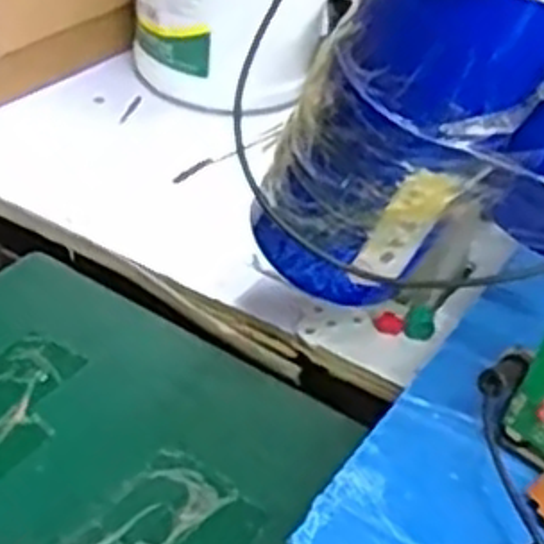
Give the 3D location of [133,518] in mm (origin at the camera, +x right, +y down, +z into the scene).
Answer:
(-67, 119, 507)

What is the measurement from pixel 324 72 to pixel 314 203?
2.54 inches

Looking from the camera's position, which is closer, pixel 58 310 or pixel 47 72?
pixel 58 310

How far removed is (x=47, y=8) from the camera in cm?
76.9

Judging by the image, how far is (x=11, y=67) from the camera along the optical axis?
0.781 meters

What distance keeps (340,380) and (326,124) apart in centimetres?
17.1

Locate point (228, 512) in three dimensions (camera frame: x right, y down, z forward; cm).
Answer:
(-2.1, 11.8, 51.1)

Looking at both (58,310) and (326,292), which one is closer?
(326,292)

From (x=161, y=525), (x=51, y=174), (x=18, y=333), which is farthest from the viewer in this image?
(x=51, y=174)

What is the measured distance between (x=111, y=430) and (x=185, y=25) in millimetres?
343

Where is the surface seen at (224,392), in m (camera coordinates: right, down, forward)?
(-0.026, 0.066, 0.568)

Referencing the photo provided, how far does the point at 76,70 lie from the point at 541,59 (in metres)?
0.475

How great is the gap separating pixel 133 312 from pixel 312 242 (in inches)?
5.55

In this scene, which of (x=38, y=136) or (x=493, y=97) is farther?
(x=38, y=136)

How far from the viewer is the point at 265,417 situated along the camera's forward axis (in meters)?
0.550

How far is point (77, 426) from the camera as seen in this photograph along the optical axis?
551mm

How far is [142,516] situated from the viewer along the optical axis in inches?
20.01

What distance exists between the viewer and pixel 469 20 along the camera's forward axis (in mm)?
438

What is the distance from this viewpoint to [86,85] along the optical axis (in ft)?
2.708

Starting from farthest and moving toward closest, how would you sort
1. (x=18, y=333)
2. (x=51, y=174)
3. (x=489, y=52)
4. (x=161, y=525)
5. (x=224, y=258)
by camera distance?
1. (x=51, y=174)
2. (x=224, y=258)
3. (x=18, y=333)
4. (x=161, y=525)
5. (x=489, y=52)

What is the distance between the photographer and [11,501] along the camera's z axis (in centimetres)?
51.0

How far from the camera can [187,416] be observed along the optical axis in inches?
21.88

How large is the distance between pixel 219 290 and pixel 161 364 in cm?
7.3
